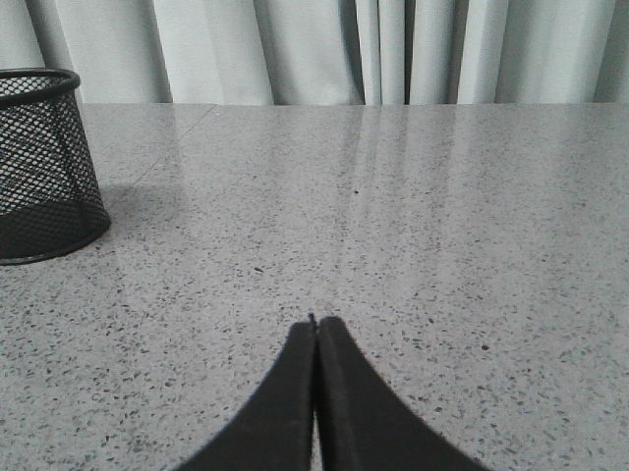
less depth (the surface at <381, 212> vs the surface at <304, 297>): the surface at <304, 297>
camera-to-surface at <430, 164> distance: 41.2 centimeters
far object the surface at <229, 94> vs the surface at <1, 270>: the surface at <229, 94>
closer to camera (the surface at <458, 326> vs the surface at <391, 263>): the surface at <458, 326>
